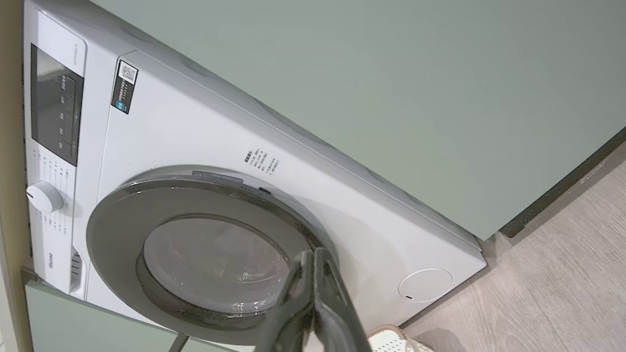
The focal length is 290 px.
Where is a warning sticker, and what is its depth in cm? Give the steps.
Position in the image: (127, 71)
Edge pixels: (119, 109), (129, 64)
Apparent span = sqrt((129 - 119)**2 + (109 - 64)**2) = 46 px
Real span ~ 6.3 cm
Depth = focal length * real span / apparent span = 290 * 6.3 / 46 = 39.7 cm
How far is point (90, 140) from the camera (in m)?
0.43
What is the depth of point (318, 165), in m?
0.44
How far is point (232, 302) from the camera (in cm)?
67.8
